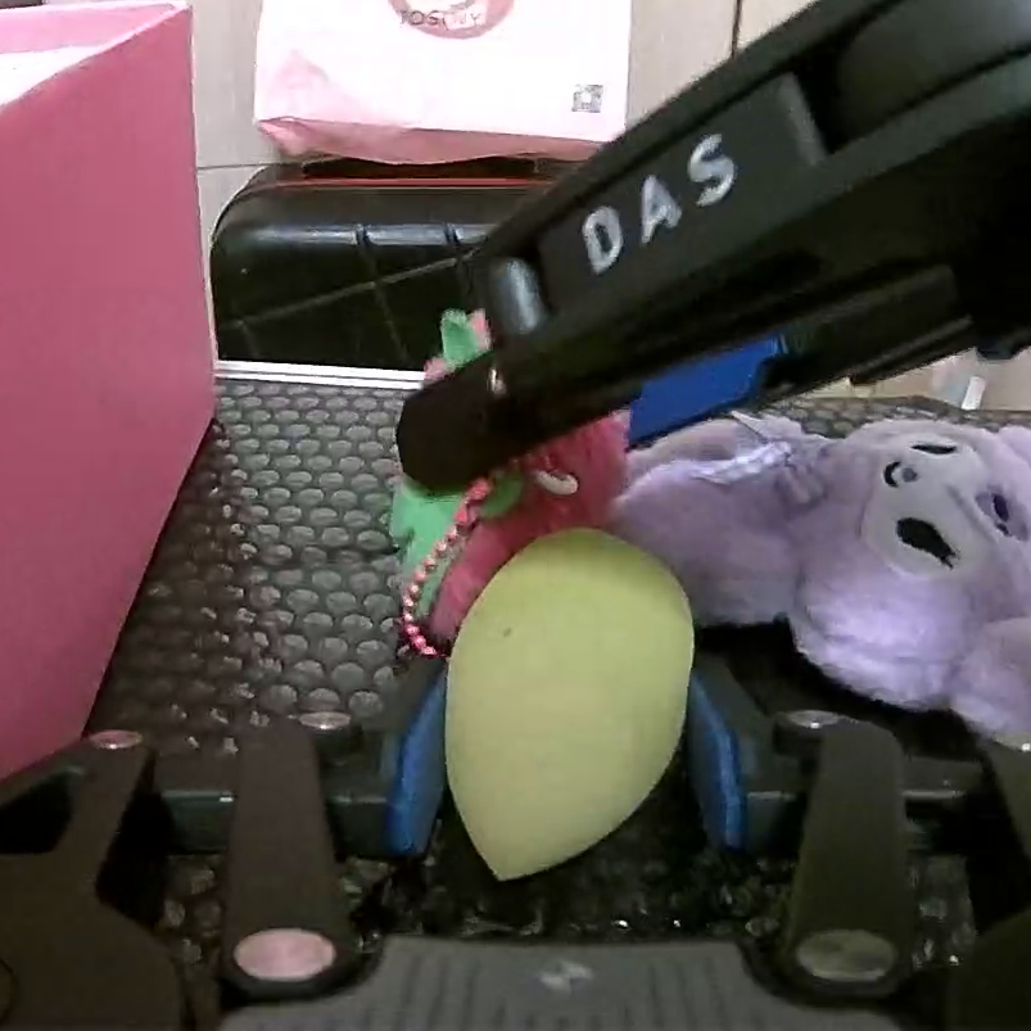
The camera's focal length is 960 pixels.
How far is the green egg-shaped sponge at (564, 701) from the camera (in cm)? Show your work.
Real span ~ 5.4 cm
Edges: (541, 870), (589, 530)
Apparent span = sqrt((589 - 541)**2 + (870 - 530)**2) = 343 px
Distance = focal length * real span / apparent span = 960 * 5.4 / 343 = 15.1 cm
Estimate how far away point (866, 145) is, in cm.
7.2
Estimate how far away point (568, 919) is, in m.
0.14
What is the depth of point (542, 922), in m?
0.14
